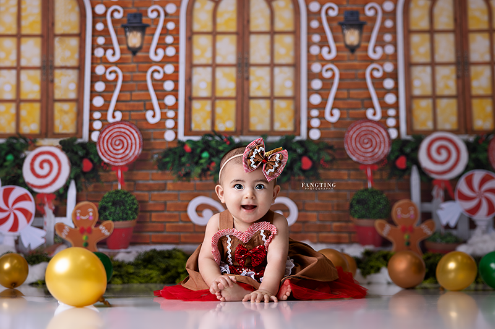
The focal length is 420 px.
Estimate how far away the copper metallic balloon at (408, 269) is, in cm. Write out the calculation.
Opposite edges: (387, 269), (425, 269)
Actual size: about 22.6 cm
Apparent size = 425 - 387 = 38 px
Depth = focal length * actual size / apparent size = 420 * 22.6 / 38 = 249.8 cm
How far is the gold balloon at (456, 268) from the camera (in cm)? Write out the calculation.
Opposite edges: (436, 270), (477, 270)
Actual size: about 23.2 cm
Apparent size = 477 - 436 = 41 px
Depth = focal length * actual size / apparent size = 420 * 23.2 / 41 = 237.7 cm
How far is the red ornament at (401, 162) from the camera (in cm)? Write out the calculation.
Opposite edges: (401, 155), (401, 169)
Actual size: about 11.6 cm
Apparent size = 169 - 155 = 14 px
Depth = focal length * actual size / apparent size = 420 * 11.6 / 14 = 348.0 cm
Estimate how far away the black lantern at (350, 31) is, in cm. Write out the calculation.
Opposite edges: (356, 10), (346, 47)
Actual size: about 32.1 cm
Apparent size = sqrt((356 - 346)^2 + (47 - 10)^2) = 38 px
Depth = focal length * actual size / apparent size = 420 * 32.1 / 38 = 354.8 cm
